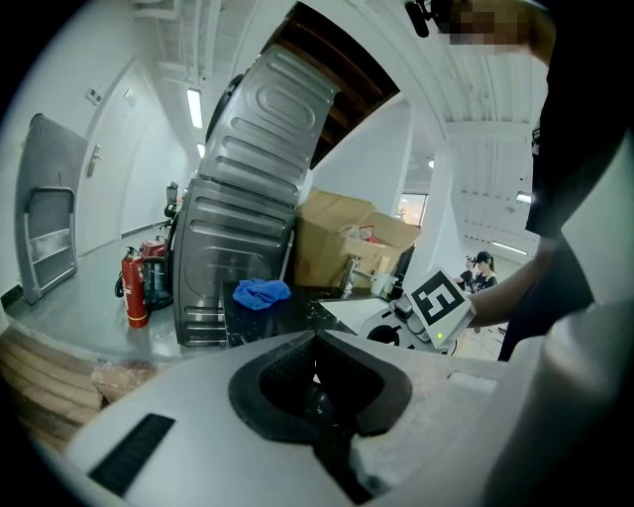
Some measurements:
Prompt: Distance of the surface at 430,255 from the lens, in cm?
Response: About 151.4 centimetres from the camera.

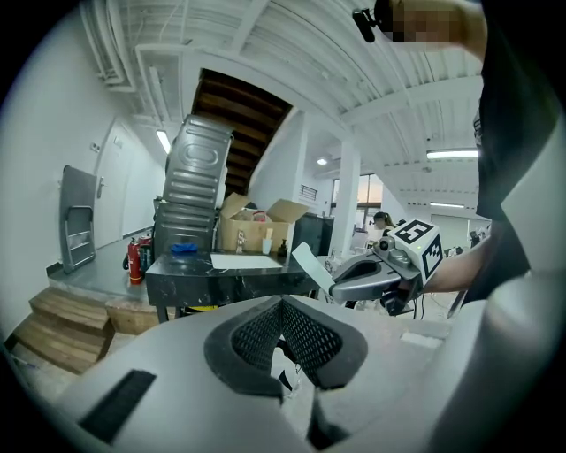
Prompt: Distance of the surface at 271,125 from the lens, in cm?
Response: About 172.8 centimetres from the camera.

